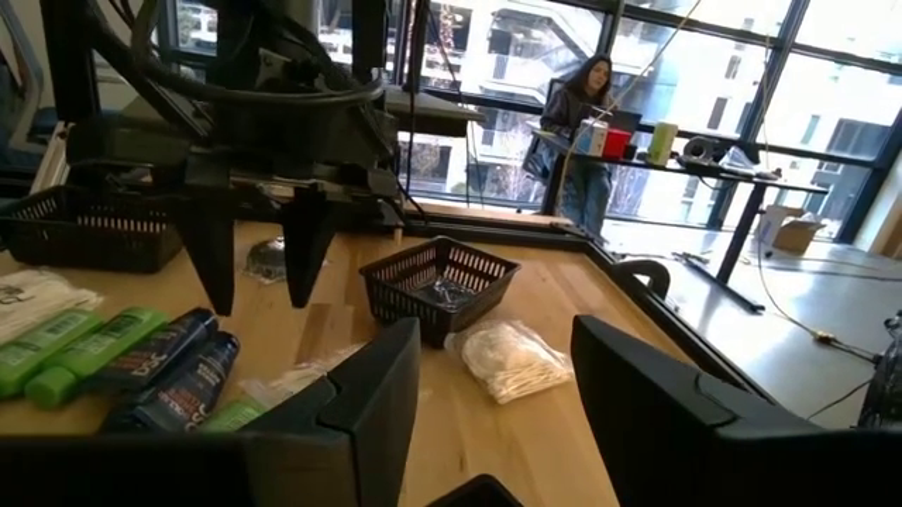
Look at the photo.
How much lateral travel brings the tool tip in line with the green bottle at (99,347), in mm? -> 269 millimeters to the left, more or less.
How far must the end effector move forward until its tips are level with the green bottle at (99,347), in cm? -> About 18.3 centimeters.
